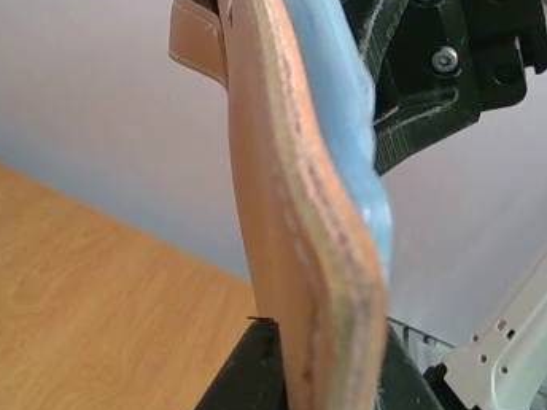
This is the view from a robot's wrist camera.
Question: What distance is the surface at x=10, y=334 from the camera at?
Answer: 591 millimeters

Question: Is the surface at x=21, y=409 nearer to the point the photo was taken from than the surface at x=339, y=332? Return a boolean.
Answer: false

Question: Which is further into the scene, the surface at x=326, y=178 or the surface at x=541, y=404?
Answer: the surface at x=541, y=404

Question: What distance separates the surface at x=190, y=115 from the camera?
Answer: 798 millimeters

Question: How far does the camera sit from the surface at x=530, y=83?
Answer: 700 millimeters

